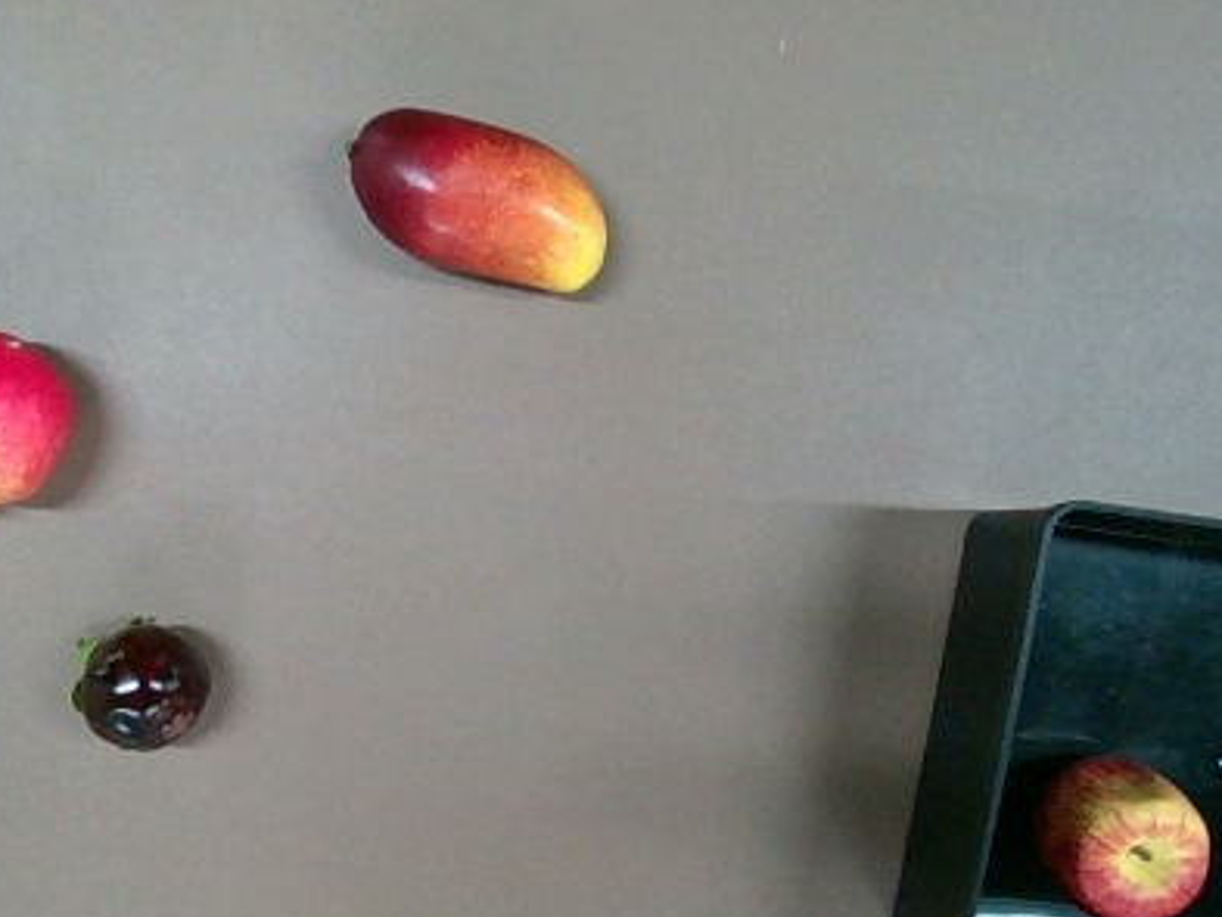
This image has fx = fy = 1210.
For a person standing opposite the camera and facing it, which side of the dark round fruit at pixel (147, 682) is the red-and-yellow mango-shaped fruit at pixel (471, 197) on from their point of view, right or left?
left
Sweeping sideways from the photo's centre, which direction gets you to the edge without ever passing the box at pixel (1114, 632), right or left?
left
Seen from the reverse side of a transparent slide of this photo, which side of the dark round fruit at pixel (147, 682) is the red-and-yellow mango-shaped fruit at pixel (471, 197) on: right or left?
left
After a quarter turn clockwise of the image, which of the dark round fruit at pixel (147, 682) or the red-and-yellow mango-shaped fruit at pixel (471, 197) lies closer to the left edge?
the dark round fruit
